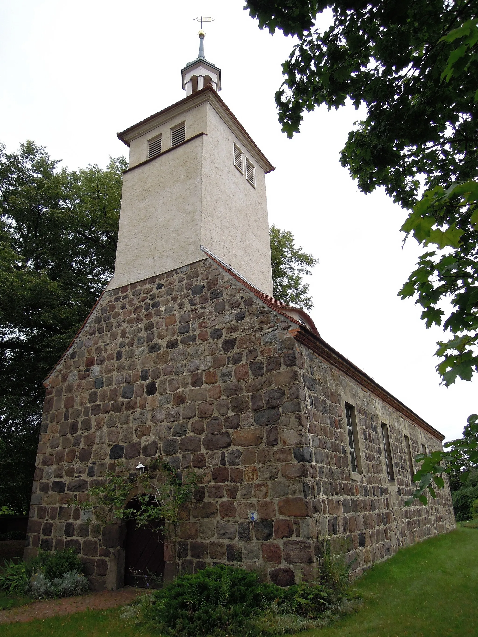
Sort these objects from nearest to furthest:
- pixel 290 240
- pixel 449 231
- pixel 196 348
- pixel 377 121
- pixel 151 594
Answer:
pixel 449 231 → pixel 377 121 → pixel 151 594 → pixel 196 348 → pixel 290 240

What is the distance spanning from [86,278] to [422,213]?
16.4 metres

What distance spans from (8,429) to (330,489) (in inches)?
404

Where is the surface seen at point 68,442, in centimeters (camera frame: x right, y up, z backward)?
(-382, -278, -1026)

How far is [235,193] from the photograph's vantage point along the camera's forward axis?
12.5 meters

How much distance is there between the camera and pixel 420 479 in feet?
9.45

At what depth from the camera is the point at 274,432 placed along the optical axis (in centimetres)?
752

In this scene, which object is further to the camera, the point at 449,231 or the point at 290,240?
the point at 290,240

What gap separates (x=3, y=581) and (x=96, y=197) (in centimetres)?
1406

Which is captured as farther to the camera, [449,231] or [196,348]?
[196,348]

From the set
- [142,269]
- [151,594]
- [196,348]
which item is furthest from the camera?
[142,269]

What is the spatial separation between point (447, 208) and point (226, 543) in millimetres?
6244

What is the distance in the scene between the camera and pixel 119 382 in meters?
10.0

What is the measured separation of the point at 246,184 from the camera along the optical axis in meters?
13.4

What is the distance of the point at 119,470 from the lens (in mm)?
9219

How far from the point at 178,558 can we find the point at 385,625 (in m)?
3.54

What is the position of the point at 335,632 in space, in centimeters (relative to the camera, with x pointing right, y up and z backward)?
(119, -388, -564)

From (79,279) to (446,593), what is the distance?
1484cm

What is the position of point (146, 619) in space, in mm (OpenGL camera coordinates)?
(-1297, -4206, -6406)

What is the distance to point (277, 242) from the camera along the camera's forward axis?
20719 mm

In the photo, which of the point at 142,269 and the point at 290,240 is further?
the point at 290,240

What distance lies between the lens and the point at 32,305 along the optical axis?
50.0ft

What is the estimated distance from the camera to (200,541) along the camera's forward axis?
25.4 feet
